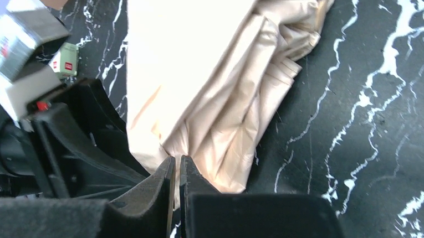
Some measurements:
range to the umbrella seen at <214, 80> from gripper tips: 6 cm.
